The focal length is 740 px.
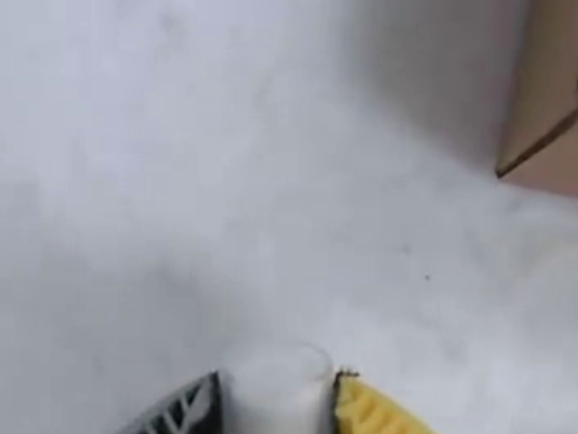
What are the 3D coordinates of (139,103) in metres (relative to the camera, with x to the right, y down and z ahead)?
(-0.035, -0.026, 0.176)

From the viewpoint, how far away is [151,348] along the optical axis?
0.164 metres

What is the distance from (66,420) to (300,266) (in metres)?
0.062

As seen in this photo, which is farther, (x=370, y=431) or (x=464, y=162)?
(x=464, y=162)

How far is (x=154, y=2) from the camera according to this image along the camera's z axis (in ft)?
0.593

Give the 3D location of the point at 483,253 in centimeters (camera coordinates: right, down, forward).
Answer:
(4.3, 0.8, 16.3)

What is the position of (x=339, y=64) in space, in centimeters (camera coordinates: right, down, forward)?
(1.2, -3.5, 17.4)

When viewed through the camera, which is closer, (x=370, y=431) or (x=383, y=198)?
(x=370, y=431)

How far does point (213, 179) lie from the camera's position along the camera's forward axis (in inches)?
6.72

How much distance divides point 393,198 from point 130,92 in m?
0.066

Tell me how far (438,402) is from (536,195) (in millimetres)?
51

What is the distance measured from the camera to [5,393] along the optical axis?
164 mm

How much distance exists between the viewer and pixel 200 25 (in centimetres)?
17.9

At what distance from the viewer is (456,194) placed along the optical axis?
0.166m

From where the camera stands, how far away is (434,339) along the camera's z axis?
0.160 metres

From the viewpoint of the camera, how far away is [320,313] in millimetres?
163

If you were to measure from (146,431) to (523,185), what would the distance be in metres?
0.099

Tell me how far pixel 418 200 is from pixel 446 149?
13mm

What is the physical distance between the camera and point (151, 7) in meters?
0.180

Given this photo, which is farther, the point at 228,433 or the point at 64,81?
the point at 64,81
